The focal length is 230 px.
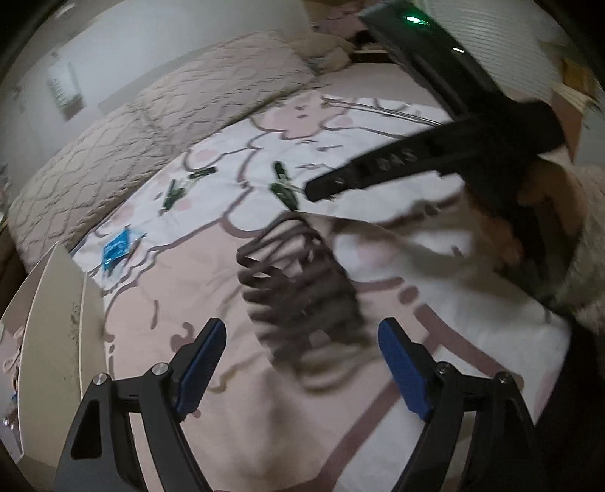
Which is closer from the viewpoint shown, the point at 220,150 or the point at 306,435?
the point at 306,435

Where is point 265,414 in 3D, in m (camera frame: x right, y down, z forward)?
(-0.021, 0.096, 0.120)

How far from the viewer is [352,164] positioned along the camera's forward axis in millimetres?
111

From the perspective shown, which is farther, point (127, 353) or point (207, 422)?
point (127, 353)

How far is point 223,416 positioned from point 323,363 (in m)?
0.078

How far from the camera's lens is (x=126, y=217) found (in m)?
0.375

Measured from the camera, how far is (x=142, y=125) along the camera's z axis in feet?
1.805

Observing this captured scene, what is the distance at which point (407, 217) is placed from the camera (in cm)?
19.1

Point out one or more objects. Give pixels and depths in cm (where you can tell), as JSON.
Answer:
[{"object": "dark coiled cord", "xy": [302, 287]}, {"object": "pink-and-white duvet", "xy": [181, 295], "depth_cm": 20.7}]

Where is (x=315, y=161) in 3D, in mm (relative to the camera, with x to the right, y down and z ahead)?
(22, -135, 298)

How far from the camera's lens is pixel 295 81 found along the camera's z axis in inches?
27.97

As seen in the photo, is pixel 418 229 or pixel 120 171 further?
pixel 120 171

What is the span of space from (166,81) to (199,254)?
2.632 feet

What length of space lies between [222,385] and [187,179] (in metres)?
0.380

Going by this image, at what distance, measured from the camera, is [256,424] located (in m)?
0.117

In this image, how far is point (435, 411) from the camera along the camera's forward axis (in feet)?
0.163

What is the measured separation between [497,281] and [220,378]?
0.694 ft

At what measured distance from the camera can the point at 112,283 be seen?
27.2cm
